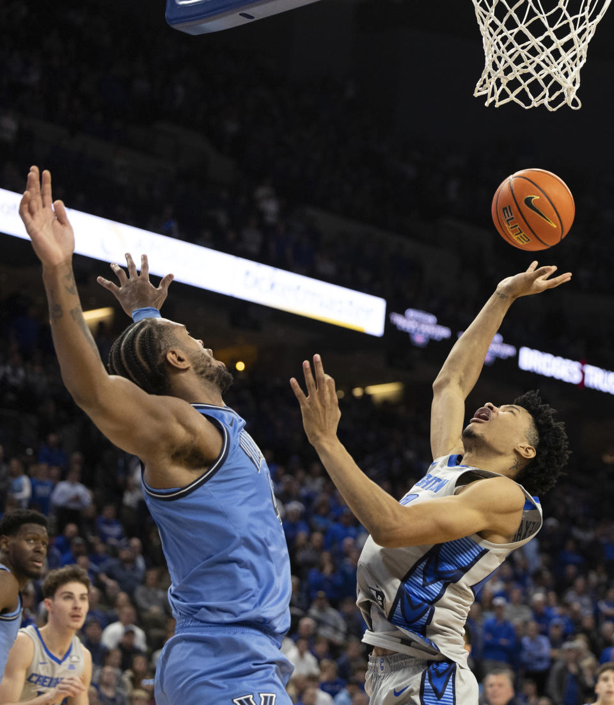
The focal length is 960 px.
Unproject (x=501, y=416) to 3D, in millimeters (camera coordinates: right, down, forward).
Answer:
(697, 230, 3424)

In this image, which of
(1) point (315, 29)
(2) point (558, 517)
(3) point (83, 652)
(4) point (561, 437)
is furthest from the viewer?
(1) point (315, 29)

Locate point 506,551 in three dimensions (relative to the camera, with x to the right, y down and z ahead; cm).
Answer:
(66, 66, 319)

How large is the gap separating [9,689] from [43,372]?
8.69 meters

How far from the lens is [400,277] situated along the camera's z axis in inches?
699

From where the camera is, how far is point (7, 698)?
14.0 feet

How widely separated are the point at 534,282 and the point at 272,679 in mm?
2108

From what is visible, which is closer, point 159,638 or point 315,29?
point 159,638

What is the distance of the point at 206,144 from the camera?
17.2m

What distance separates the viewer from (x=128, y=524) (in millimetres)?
10781

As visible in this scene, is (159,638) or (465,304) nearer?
(159,638)

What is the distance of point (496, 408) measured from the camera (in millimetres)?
3504

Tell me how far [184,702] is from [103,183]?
469 inches

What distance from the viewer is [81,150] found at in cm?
1420

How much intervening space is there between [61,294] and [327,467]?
2.97 ft

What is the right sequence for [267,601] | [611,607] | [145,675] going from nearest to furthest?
[267,601]
[145,675]
[611,607]

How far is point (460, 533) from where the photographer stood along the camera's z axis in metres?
2.92

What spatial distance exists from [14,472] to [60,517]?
72 cm

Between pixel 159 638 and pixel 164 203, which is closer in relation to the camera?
pixel 159 638

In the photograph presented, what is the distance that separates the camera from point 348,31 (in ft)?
73.7

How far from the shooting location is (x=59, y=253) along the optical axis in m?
2.34

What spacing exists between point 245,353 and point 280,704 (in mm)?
16919

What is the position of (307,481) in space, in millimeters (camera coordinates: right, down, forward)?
(4, 1802, 13383)
